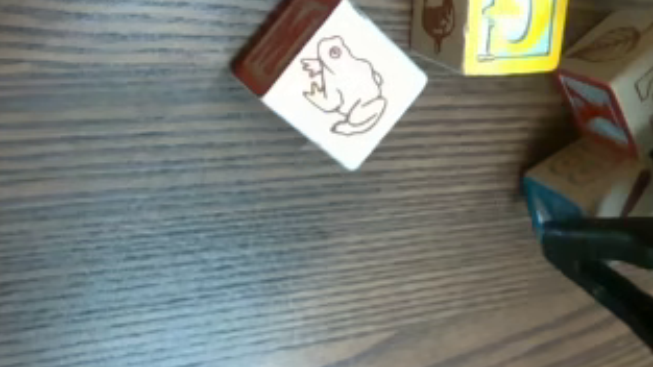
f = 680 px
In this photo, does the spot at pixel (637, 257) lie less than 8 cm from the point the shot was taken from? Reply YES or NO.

NO.

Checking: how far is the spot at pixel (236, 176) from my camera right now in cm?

18.9

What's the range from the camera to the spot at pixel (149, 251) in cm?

18.8

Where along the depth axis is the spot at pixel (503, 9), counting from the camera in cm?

16.4

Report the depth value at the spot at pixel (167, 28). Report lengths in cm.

16.9

